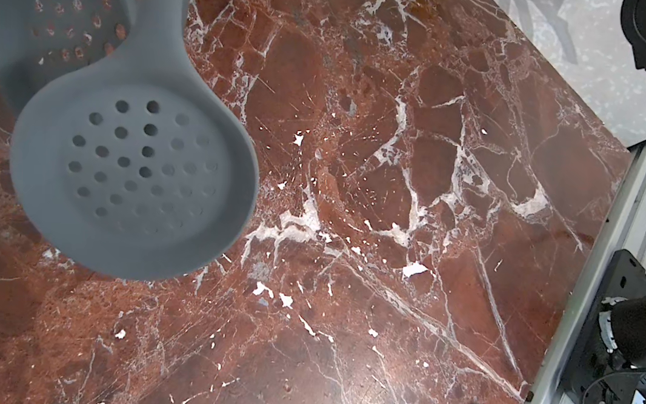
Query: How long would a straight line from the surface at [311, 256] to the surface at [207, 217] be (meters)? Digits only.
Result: 0.173
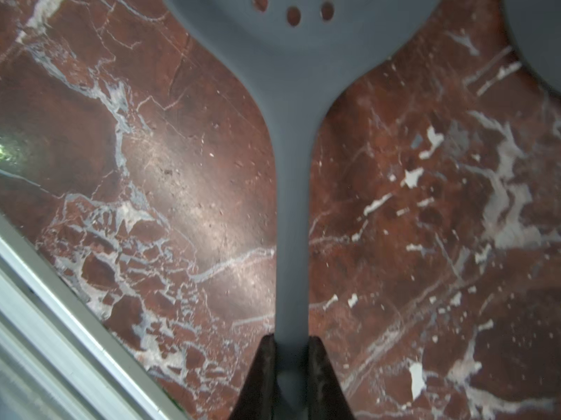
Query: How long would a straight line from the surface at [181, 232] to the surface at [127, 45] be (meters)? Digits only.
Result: 0.105
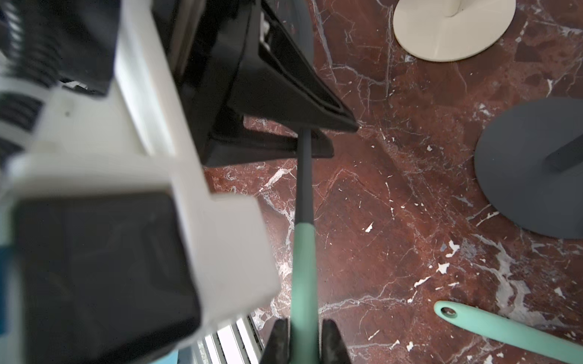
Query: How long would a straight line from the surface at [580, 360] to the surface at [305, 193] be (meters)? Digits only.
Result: 0.263
